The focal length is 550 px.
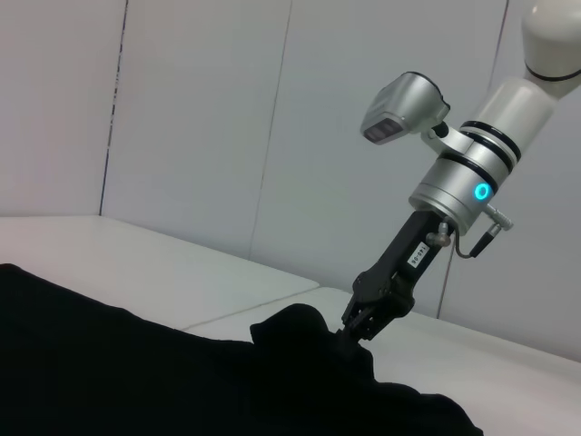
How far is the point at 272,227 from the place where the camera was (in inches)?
39.21

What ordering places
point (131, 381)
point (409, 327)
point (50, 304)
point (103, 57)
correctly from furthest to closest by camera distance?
point (103, 57)
point (409, 327)
point (50, 304)
point (131, 381)

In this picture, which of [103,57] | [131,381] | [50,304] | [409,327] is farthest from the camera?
[103,57]

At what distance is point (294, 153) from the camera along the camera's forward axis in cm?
96.8

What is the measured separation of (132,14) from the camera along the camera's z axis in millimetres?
1097

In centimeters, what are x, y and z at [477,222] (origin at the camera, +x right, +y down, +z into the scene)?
(29.1, 0.3, 83.8)

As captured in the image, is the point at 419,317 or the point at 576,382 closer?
the point at 576,382

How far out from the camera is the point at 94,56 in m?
1.06

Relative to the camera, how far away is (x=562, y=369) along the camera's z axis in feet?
2.41

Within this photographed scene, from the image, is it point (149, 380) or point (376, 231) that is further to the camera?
point (376, 231)

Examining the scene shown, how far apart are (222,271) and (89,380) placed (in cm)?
44.7

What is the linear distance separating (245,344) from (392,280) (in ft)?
0.55

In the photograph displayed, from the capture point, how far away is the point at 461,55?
2.732 feet

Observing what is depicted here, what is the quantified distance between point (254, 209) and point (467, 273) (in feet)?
1.26

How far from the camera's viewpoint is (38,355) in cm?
49.2

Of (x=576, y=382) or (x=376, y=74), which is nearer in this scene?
(x=576, y=382)

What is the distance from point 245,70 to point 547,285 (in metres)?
0.61

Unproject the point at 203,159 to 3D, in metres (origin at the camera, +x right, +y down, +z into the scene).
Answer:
(-0.153, -0.118, 1.050)

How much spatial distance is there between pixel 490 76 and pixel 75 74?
2.386ft

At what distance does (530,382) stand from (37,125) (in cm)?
89.1

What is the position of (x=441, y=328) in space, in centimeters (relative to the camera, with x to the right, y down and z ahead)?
(23.2, 15.8, 82.0)

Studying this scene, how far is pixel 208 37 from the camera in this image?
102.8cm

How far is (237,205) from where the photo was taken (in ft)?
3.36
